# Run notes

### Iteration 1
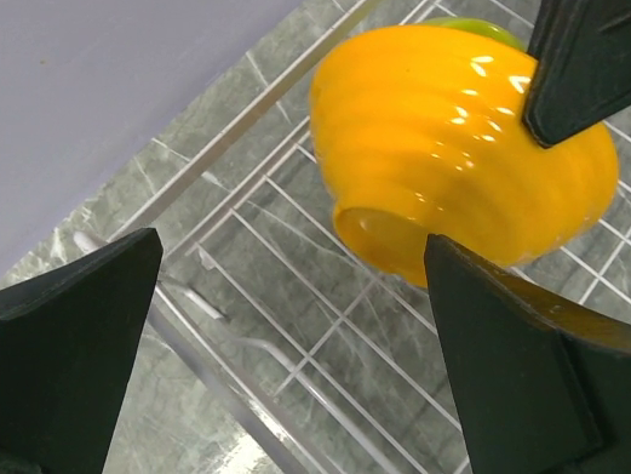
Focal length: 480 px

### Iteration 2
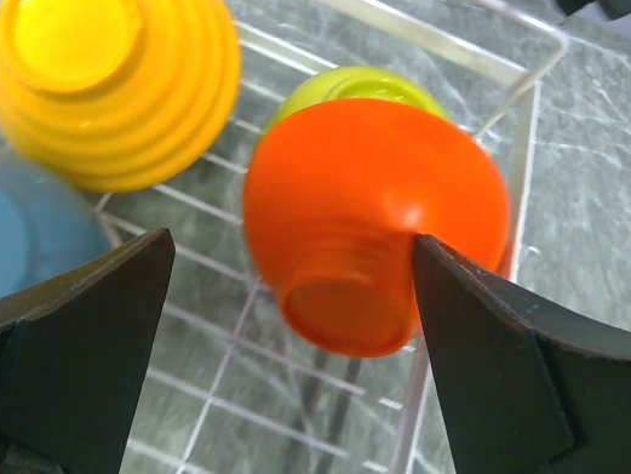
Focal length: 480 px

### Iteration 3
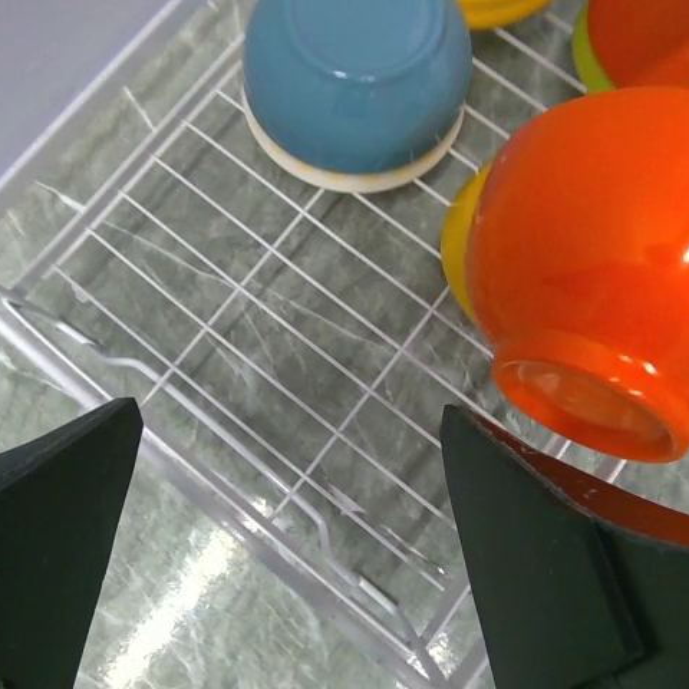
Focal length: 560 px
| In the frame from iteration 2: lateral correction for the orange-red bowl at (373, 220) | Right. |
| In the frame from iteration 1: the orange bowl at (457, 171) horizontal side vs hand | Right. |
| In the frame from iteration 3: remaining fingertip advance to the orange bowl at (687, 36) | 20 cm. |
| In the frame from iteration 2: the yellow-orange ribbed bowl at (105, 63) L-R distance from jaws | Left 8 cm. |
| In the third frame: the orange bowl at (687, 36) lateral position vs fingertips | Right 18 cm. |
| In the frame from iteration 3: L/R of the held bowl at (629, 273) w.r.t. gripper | Right. |
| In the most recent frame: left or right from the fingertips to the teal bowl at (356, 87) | Right. |
